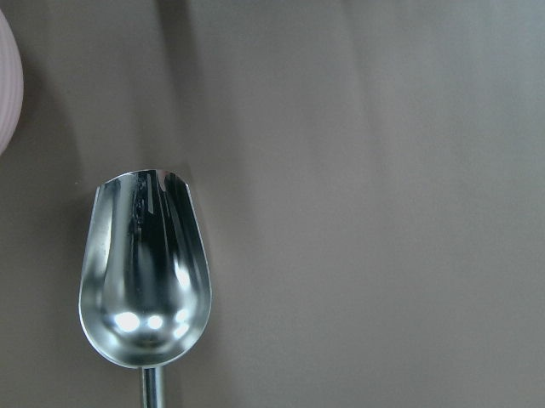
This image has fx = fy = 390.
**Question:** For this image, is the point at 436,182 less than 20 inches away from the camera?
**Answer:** yes

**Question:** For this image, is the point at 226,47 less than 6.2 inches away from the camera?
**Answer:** no

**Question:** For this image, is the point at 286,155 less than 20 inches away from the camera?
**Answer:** yes

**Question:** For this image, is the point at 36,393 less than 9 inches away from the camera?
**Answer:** no

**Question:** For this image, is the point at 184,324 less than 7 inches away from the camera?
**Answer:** no

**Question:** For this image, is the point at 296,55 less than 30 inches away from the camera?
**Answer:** yes

